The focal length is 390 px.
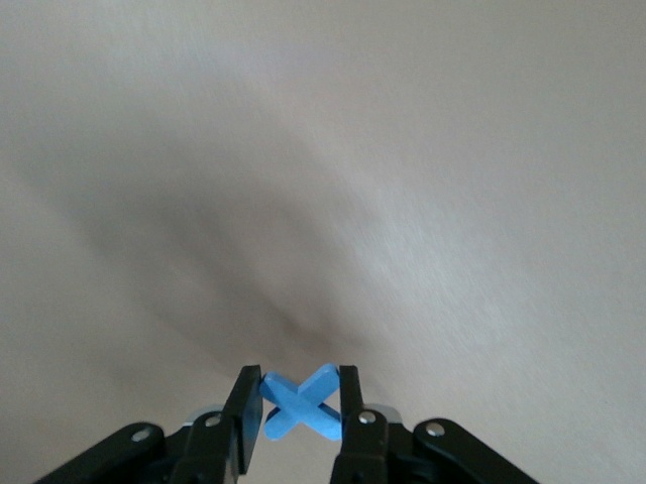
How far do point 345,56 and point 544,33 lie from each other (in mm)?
89

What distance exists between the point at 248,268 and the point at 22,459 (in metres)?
0.14

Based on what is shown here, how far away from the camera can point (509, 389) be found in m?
0.18

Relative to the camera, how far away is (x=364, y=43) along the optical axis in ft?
0.56

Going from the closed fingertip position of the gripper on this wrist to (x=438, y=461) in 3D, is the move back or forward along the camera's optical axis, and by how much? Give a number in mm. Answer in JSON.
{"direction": "back", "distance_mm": 65}

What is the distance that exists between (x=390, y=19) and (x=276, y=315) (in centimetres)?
14.0

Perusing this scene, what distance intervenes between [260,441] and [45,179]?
0.500 feet

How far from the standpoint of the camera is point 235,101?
170mm

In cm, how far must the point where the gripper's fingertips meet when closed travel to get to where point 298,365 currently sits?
1.5

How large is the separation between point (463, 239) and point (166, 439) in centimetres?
14.0

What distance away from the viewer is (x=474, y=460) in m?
0.10

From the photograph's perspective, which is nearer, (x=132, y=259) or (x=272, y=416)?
(x=272, y=416)

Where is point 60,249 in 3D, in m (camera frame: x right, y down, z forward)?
(-0.118, 0.003, 0.173)

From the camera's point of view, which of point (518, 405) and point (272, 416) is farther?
point (518, 405)

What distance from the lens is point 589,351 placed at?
18.2cm

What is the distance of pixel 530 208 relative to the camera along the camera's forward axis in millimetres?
177

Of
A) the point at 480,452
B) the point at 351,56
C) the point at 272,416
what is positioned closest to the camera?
the point at 480,452

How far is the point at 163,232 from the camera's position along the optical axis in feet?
0.57

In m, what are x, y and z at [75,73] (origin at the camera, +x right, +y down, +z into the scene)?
(-0.109, -0.074, 0.168)

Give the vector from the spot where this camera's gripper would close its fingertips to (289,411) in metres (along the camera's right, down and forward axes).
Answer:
(-0.003, 0.004, -0.016)

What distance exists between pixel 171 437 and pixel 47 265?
0.11 metres

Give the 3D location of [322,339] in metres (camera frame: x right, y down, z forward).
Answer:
(-0.001, 0.044, 0.178)

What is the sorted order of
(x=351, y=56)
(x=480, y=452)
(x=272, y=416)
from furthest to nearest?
(x=351, y=56), (x=272, y=416), (x=480, y=452)

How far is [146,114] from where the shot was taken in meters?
0.17

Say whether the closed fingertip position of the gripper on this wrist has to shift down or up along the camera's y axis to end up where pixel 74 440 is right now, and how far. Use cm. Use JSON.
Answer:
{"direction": "down", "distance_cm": 3.1}

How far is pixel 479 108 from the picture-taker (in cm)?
17.3

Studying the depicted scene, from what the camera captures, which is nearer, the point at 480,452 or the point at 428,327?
the point at 480,452
